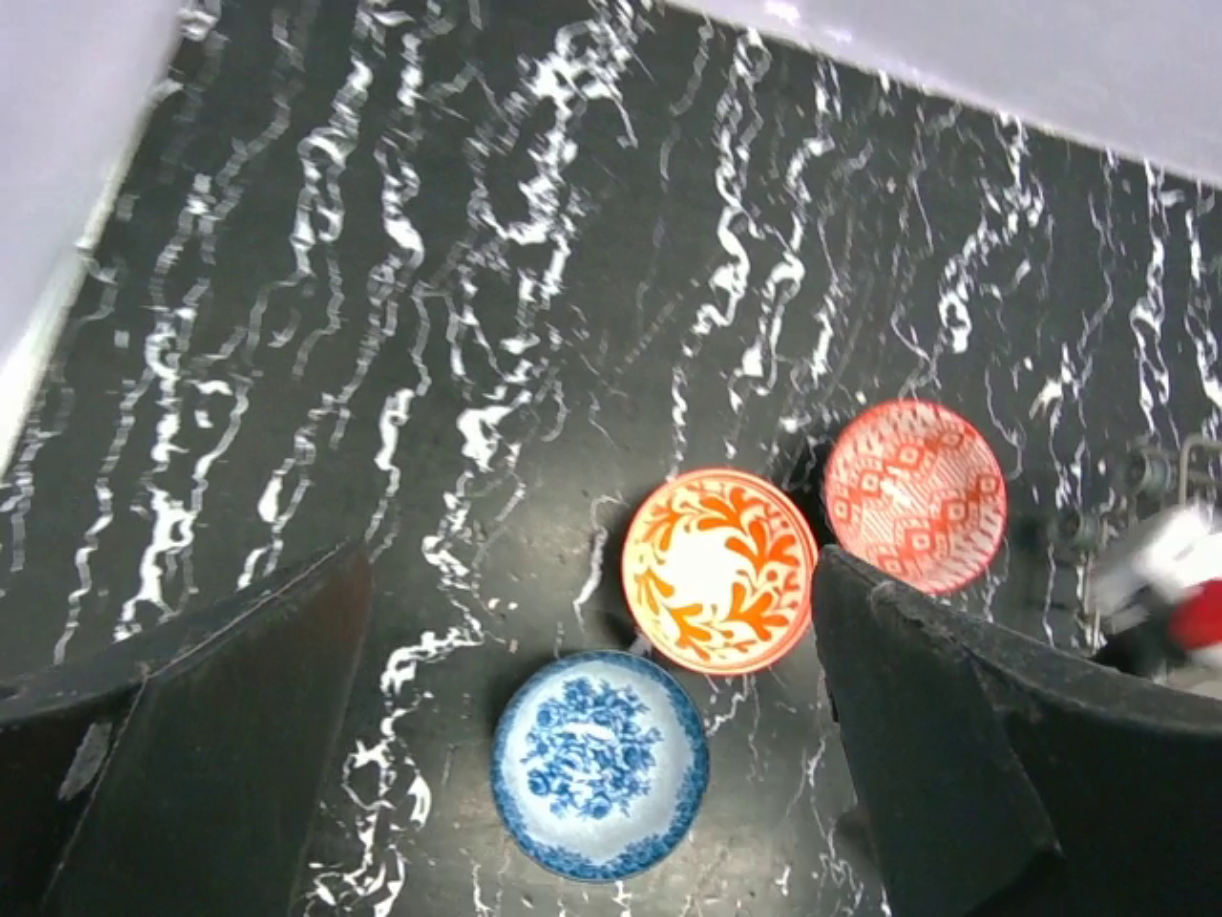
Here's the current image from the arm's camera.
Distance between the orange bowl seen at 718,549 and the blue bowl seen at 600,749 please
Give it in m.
It's about 0.139 m.
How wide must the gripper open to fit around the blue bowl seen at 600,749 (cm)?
The blue bowl seen at 600,749: about 11.5 cm.
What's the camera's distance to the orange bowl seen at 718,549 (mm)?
465 mm from the camera.
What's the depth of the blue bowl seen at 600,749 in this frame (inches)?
Around 17.3 in.
